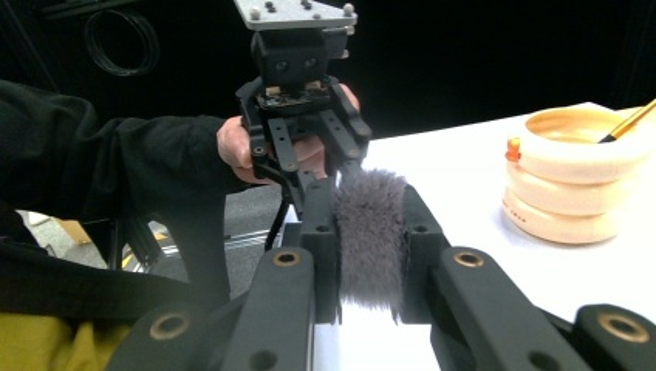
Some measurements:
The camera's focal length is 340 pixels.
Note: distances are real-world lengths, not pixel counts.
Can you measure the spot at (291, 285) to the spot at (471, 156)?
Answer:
45.9 centimetres
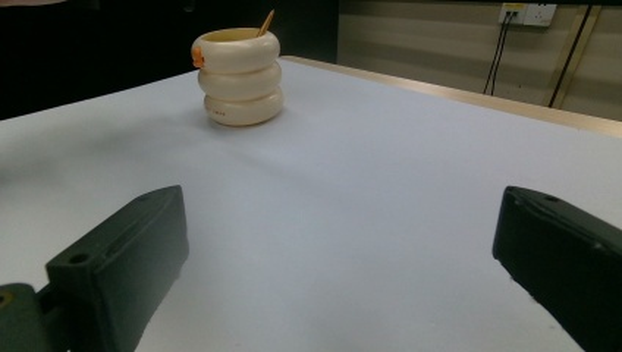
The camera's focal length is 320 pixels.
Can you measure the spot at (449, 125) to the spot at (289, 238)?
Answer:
24.5 centimetres
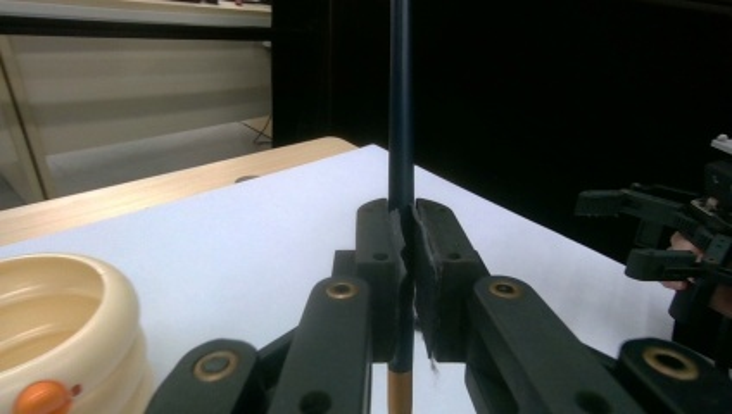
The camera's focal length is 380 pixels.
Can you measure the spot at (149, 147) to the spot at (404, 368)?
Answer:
192.7 centimetres
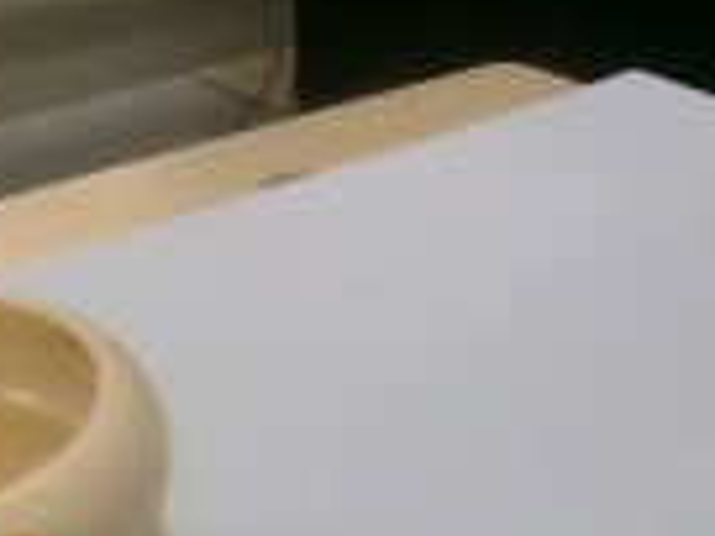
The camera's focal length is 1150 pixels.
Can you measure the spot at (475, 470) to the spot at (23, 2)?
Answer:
144.5 centimetres
